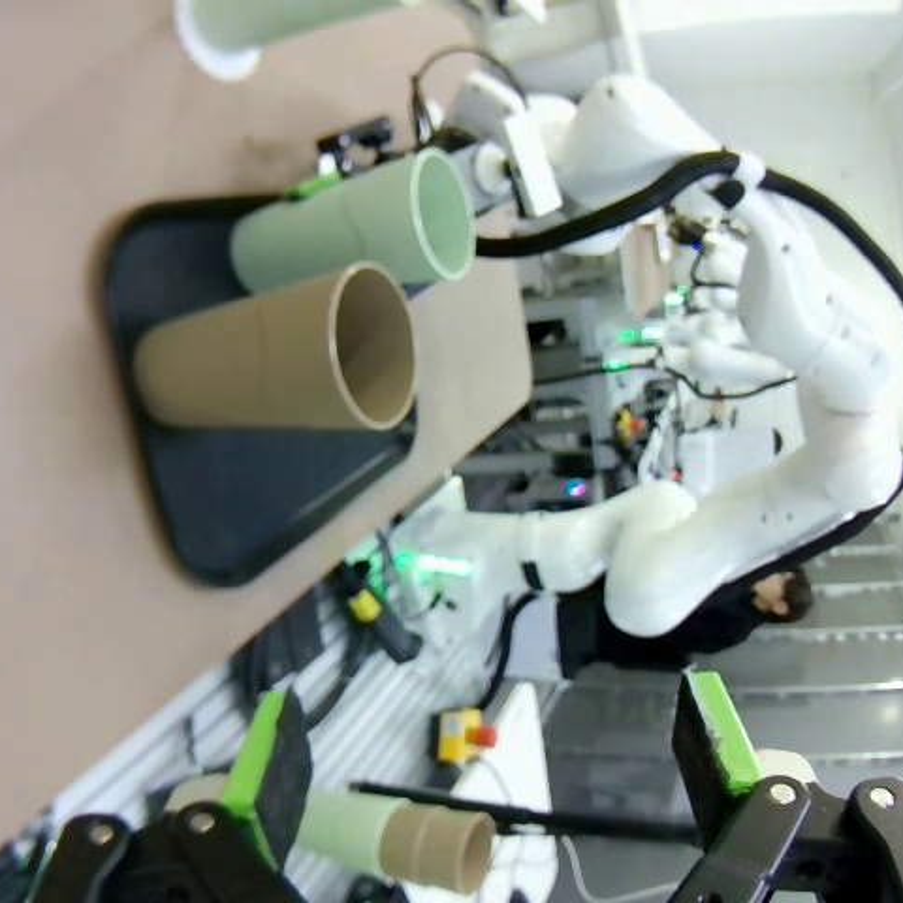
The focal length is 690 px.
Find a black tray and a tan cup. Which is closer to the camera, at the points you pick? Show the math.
Black tray: pixel (239, 493), depth ≈ 47.5 cm
Tan cup: pixel (318, 356), depth ≈ 31.3 cm
Comparison: 31.3 < 47.5
Closer: tan cup
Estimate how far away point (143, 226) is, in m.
0.39
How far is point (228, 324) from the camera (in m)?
0.35
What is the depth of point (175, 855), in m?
0.09
